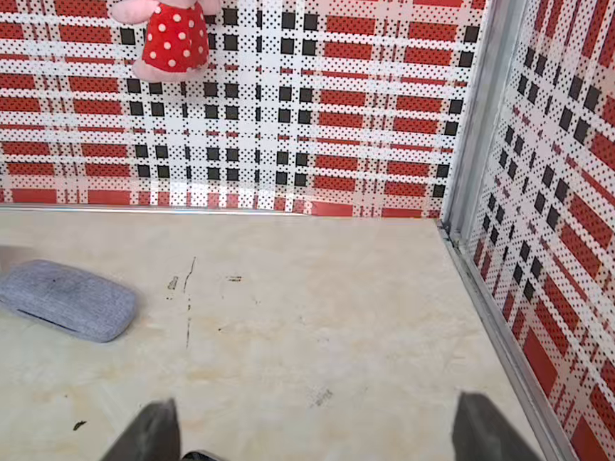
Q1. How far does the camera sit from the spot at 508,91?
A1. 64.7 centimetres

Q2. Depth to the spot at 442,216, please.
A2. 79.3 centimetres

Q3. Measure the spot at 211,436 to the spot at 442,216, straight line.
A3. 49.7 centimetres

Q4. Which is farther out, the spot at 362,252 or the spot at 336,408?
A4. the spot at 362,252

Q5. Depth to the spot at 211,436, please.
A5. 45.9 centimetres

